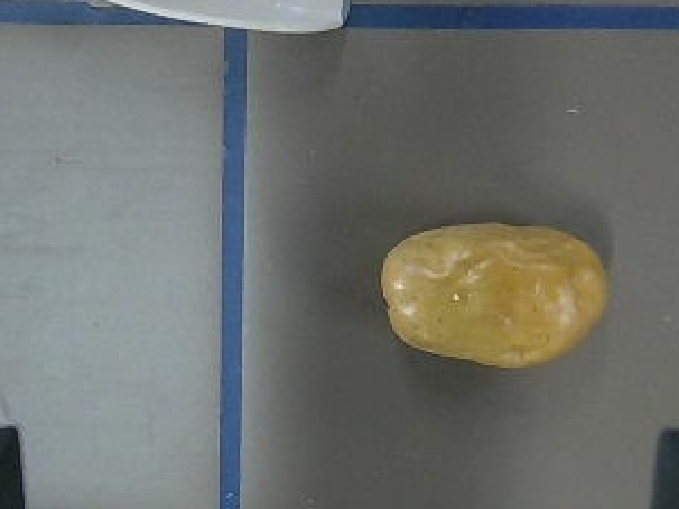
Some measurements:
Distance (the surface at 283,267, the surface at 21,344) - 0.122 metres
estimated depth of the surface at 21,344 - 0.456 metres
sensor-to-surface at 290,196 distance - 0.456 metres
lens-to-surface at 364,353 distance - 0.468 metres
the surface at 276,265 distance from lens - 0.460 metres
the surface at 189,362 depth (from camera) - 0.464 metres
